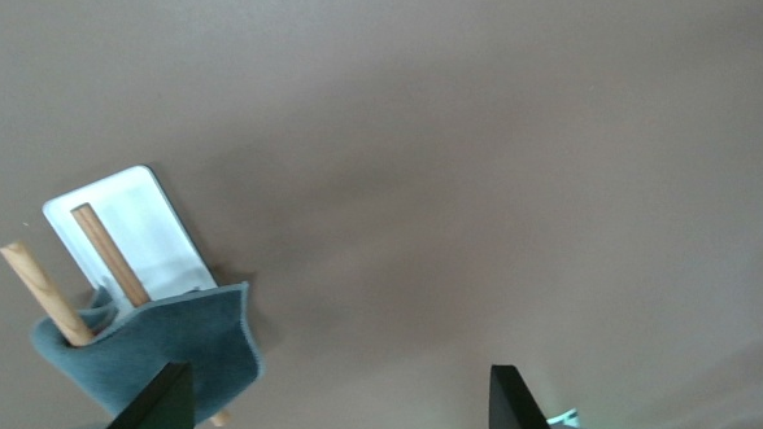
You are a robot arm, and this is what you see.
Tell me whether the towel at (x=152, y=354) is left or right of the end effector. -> Left, no doubt.
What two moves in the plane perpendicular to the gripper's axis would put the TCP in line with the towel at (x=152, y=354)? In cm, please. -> Move 17.9 centimetres to the left and 10.3 centimetres down.
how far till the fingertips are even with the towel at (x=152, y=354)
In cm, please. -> The towel at (x=152, y=354): 24.8 centimetres.
